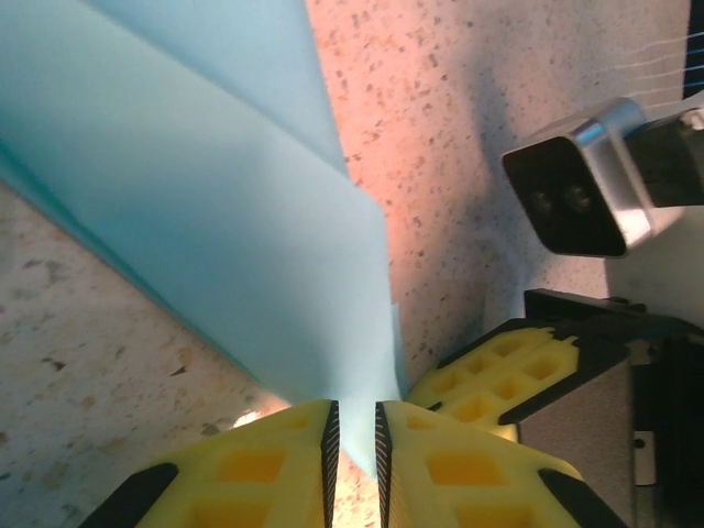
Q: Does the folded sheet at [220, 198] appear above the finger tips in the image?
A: Yes
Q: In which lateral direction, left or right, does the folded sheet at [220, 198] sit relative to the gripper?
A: Left
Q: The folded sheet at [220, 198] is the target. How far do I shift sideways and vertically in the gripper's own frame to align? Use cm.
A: Left: 2.7 centimetres and up: 4.6 centimetres
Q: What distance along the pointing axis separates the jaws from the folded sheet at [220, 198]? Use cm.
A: Roughly 1.3 centimetres
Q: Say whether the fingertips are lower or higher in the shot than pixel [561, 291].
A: Lower
